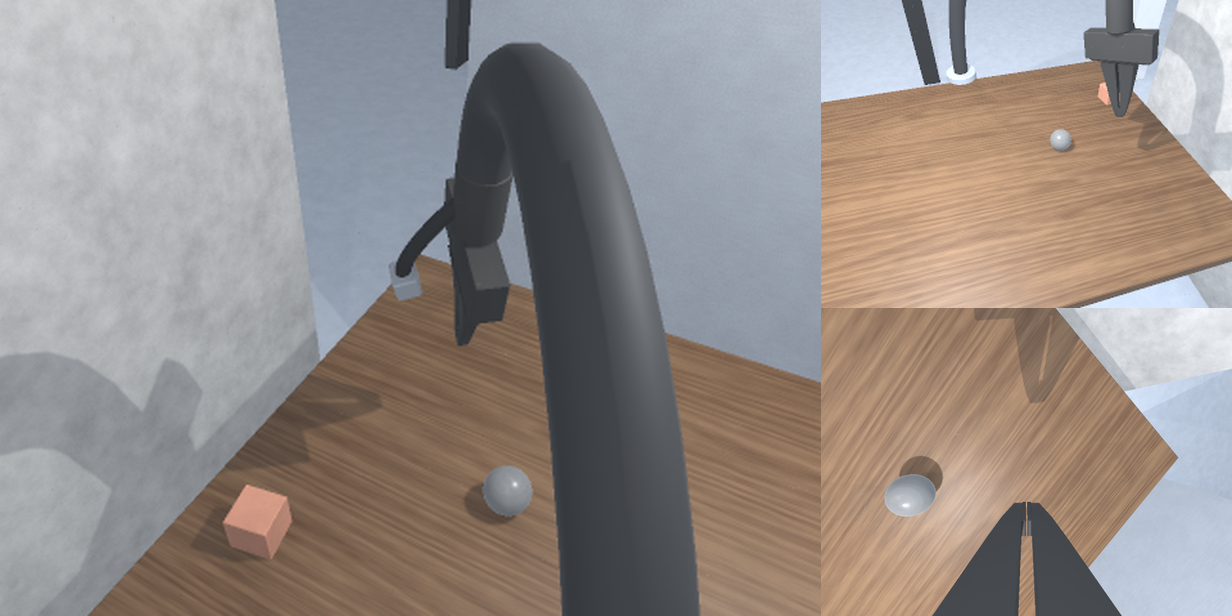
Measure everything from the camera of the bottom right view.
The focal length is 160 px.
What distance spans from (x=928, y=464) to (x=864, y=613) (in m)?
0.249

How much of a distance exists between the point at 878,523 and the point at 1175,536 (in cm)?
57.7

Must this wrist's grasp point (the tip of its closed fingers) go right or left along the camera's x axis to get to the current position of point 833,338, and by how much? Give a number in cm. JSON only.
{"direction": "left", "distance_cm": 19.0}

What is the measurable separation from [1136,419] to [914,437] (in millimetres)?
327

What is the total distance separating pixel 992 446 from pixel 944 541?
0.522 feet

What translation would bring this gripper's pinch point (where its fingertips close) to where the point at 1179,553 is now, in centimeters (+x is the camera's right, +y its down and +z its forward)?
(33.9, 17.3, 24.8)

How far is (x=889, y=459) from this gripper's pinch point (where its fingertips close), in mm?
192

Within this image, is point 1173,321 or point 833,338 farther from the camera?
point 1173,321

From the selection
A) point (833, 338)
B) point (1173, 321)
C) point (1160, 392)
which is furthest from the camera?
point (1160, 392)

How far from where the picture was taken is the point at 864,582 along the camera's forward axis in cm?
22.4

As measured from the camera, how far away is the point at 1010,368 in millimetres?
200

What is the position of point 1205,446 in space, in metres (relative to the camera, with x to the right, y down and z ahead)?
(1.414, -0.124, 1.257)

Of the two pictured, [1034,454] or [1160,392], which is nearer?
[1034,454]

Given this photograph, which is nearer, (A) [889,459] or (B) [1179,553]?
(A) [889,459]

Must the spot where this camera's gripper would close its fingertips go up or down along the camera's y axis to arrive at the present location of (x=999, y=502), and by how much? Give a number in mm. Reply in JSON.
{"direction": "down", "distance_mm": 31}

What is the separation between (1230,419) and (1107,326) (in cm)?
161.7

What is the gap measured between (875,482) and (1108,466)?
13.21 inches

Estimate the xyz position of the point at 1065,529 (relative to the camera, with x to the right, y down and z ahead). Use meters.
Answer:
(0.069, 0.120, 0.283)

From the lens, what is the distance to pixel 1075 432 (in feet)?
0.793

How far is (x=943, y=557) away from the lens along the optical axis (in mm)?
242

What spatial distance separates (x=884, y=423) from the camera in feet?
0.602

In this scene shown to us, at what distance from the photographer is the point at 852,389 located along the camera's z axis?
0.170 m

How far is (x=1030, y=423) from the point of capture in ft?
0.731

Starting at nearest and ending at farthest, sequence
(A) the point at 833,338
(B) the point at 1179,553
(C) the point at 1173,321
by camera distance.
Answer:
(A) the point at 833,338, (C) the point at 1173,321, (B) the point at 1179,553

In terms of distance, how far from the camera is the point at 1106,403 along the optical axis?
242 mm

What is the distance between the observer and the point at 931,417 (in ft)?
0.633

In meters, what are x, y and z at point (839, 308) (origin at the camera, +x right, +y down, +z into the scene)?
(-0.179, -0.147, 0.153)
